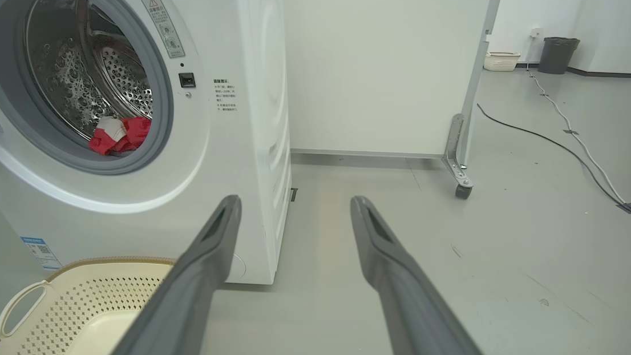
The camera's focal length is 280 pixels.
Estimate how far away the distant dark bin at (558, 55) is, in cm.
236.6
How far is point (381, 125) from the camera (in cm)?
98.3
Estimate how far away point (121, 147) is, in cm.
54.5
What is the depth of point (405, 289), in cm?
6.8
